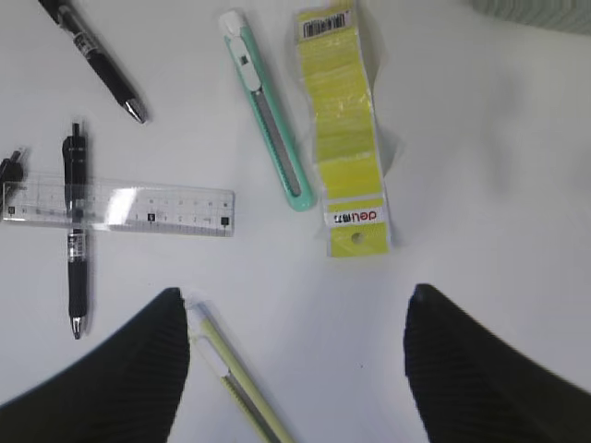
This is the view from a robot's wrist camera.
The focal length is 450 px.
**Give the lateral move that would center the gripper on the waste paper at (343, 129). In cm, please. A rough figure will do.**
3 centimetres right

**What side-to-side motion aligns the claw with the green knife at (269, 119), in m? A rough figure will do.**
0.01 metres left

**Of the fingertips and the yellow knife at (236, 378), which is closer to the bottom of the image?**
the yellow knife at (236, 378)

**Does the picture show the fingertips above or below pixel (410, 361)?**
above

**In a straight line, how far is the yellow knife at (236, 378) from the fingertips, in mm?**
approx. 192 millimetres

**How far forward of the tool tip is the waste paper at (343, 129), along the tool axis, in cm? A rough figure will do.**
approx. 16 centimetres

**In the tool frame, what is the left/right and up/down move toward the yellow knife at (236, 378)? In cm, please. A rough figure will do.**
3 centimetres left, 15 centimetres down

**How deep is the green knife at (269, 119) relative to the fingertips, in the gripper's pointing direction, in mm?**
approx. 174 millimetres

